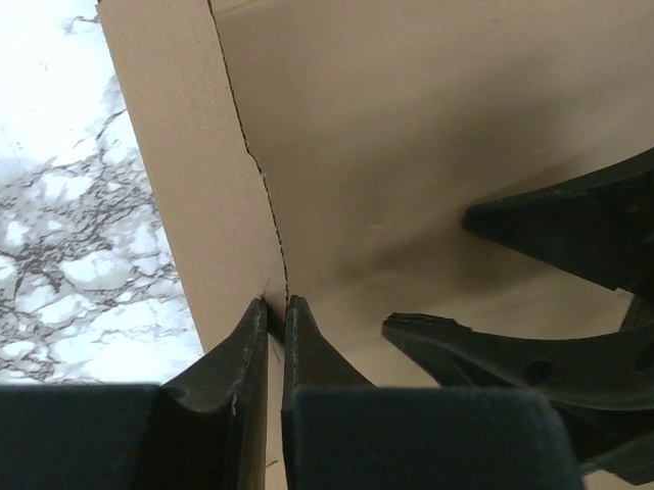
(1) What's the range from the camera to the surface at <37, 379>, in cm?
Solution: Around 25.6 cm
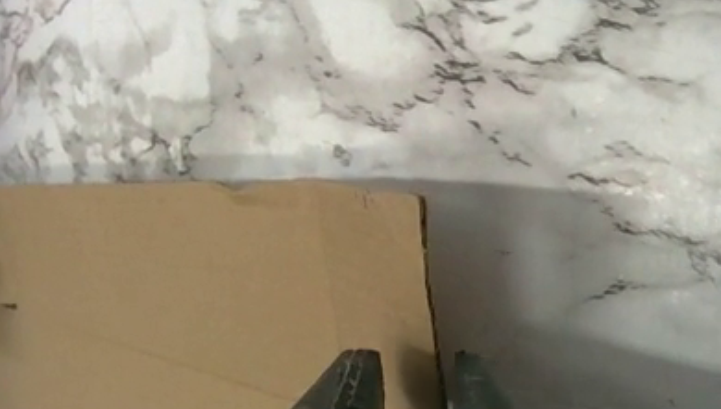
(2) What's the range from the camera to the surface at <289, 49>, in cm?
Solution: Around 22.3 cm
